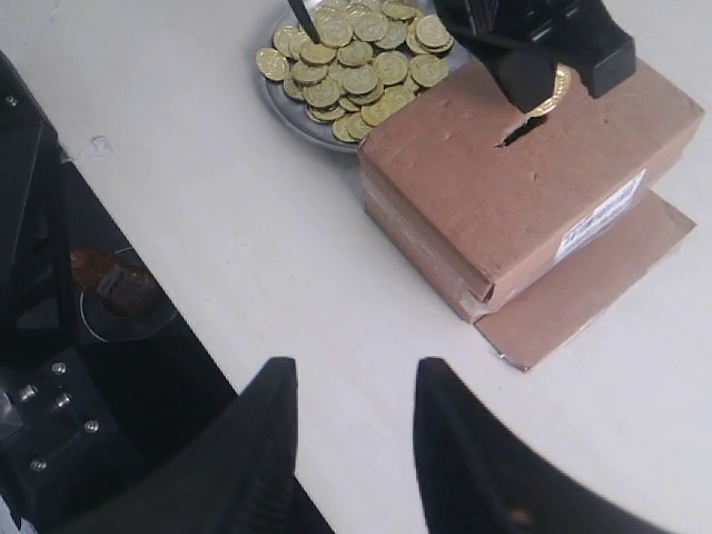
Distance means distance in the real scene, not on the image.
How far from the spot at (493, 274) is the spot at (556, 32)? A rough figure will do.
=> Estimated: 135 millimetres.
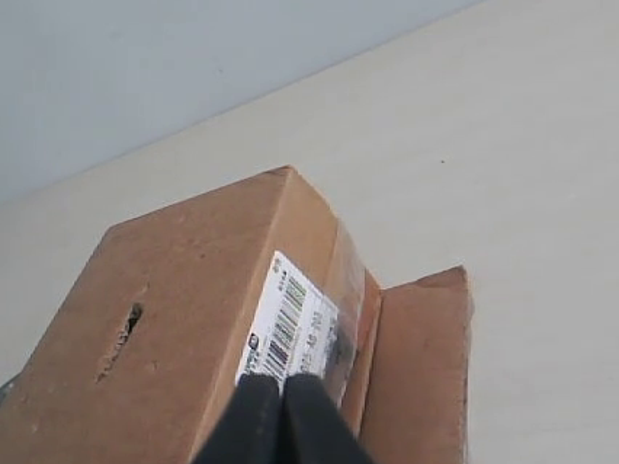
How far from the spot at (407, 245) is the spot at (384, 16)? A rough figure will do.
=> Estimated: 297 millimetres.
